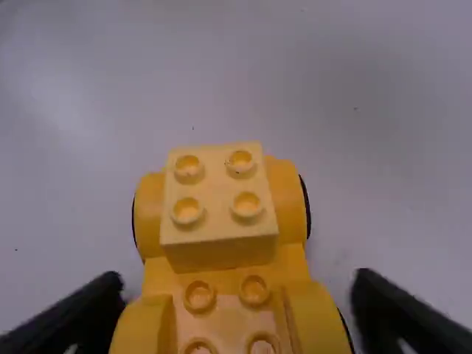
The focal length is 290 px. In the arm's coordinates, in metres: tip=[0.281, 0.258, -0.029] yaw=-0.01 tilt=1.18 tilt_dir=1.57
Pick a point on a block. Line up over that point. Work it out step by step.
Block: at (218, 223)
Going straight down, the gripper lands at: (239, 286)
Error right in the image ≈ -0.004 m
Error up in the image ≈ 0.006 m
Image right, in the arm's axes = (cos(yaw), sin(yaw)) = (cos(-0.01), sin(-0.01)) = (1.000, -0.010)
Image up, in the arm's axes = (-sin(yaw), cos(yaw)) = (0.010, 1.000)
Move = error right × image right + error up × image up = -0.004 × (1.000, -0.010) + 0.006 × (0.010, 1.000) = (-0.004, 0.006) m
Target = tip + move = (0.281, 0.258) + (-0.004, 0.006) = (0.277, 0.264) m
Length of the move = √((-0.004)² + 0.006²) = 0.007 m
Lined up before the move (within 0.02 m)? 0.007 < 0.02, so yes
